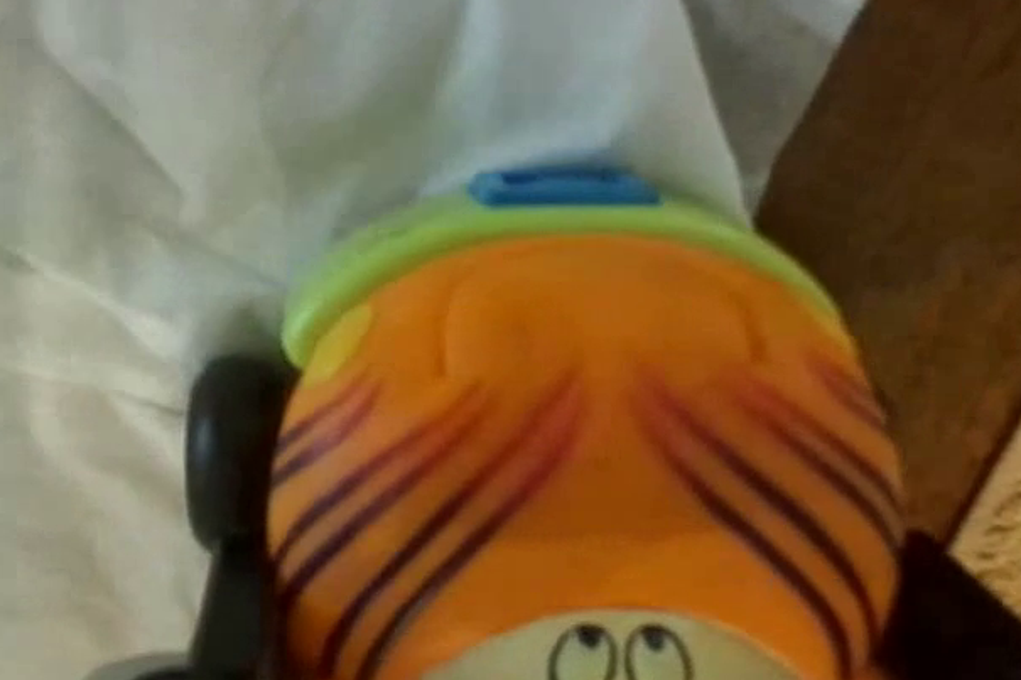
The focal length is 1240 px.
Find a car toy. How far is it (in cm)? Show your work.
Location: (586, 471)
Edges: (270, 502), (901, 517)
Size in pixels = √((901 − 270)² + (517 − 502)²) = 631 px
True size ≈ 7.0 cm
Depth = focal length × true size / size in pixels = 1240 × 7.0 / 631 = 13.8 cm
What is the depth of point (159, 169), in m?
0.159
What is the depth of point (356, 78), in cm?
15.2
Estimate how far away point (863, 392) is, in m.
0.140
